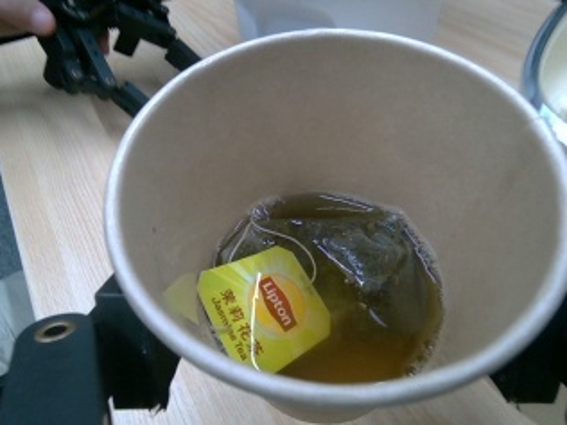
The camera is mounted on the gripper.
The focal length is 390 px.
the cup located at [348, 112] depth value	0.097 m
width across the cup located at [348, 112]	0.074 m
